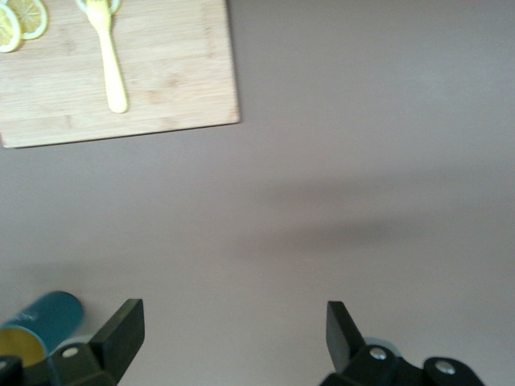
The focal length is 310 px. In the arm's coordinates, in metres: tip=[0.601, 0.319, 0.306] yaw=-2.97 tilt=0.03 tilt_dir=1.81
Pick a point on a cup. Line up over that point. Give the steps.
Cup: at (35, 333)
Where the gripper would land: (249, 203)
Error right in the picture ≈ -0.277 m
Error up in the picture ≈ -0.150 m
Picture right, in the arm's axes = (cos(yaw), sin(yaw)) = (cos(-2.97), sin(-2.97)) = (-0.985, -0.171)
Picture up, in the arm's axes = (-sin(yaw), cos(yaw)) = (0.171, -0.985)
Move = error right * picture right + error up * picture up = -0.277 * (-0.985, -0.171) + (-0.150) * (0.171, -0.985) = (0.247, 0.195) m
Goal = tip + move = (0.601, 0.319) + (0.247, 0.195) = (0.848, 0.514) m
Length of the move = sqrt(0.247^2 + 0.195^2) = 0.315 m
Lined up before the move (within 0.02 m)? 0.315 >= 0.02, so no
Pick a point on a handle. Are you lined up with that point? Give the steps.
Handle: at (115, 88)
Where the gripper would land: (249, 203)
Error right in the picture ≈ -0.181 m
Error up in the picture ≈ 0.166 m
Picture right, in the arm's axes = (cos(yaw), sin(yaw)) = (cos(-2.97), sin(-2.97)) = (-0.985, -0.171)
Picture up, in the arm's axes = (-sin(yaw), cos(yaw)) = (0.171, -0.985)
Move = error right * picture right + error up * picture up = -0.181 * (-0.985, -0.171) + 0.166 * (0.171, -0.985) = (0.207, -0.133) m
Goal = tip + move = (0.601, 0.319) + (0.207, -0.133) = (0.808, 0.186) m
Length of the move = sqrt(0.207^2 + (-0.133)^2) = 0.246 m
Lined up (within 0.02 m)? 0.246 >= 0.02, so no
